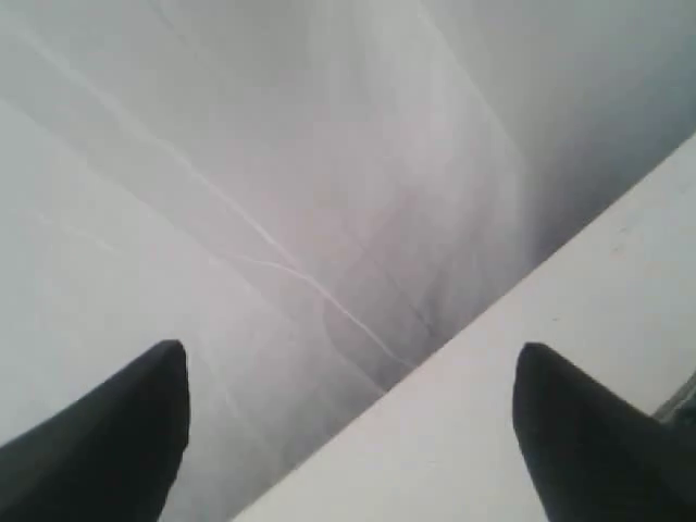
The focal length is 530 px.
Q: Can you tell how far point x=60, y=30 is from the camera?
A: around 34.5 cm
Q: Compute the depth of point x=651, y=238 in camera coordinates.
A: around 45.4 cm
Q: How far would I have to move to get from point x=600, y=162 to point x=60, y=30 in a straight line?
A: around 49.3 cm
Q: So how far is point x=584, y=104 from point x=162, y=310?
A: around 43.3 cm
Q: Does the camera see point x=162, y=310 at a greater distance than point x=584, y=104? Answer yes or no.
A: no
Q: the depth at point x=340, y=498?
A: around 43.8 cm
